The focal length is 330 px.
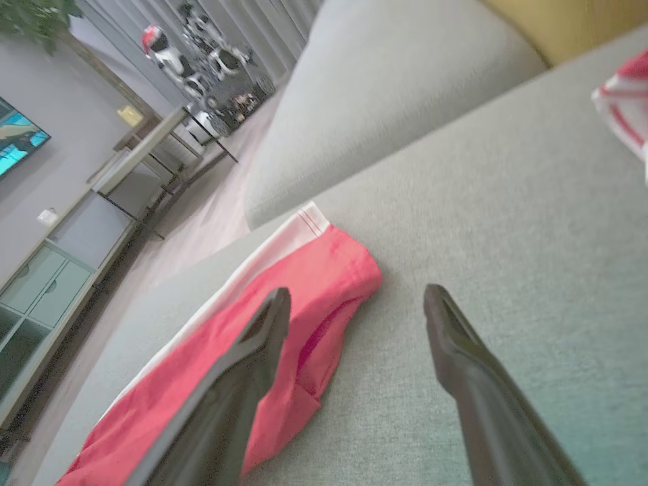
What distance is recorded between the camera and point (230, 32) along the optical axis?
11.128 feet

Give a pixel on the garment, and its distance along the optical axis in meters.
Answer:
(316, 281), 0.230 meters

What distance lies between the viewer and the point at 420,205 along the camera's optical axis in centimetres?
25.4

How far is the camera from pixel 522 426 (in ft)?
0.182

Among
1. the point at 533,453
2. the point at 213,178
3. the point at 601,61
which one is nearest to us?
the point at 533,453

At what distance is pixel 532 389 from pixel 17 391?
2.284 meters

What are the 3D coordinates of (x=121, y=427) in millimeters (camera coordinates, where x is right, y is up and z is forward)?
(-160, -146, 261)

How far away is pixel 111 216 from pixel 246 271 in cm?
257.5

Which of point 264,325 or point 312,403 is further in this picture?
point 312,403

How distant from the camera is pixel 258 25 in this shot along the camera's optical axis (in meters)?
3.336

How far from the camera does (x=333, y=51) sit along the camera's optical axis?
0.884 metres

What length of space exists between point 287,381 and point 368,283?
2.93 inches

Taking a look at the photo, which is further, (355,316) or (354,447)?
(355,316)

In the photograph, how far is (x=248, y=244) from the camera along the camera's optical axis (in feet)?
1.432

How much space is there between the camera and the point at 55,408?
5.273 feet

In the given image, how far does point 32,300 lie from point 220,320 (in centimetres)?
216.7

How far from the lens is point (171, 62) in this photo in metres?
3.330

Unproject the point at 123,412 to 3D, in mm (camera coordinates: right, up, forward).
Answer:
(-163, -139, 272)
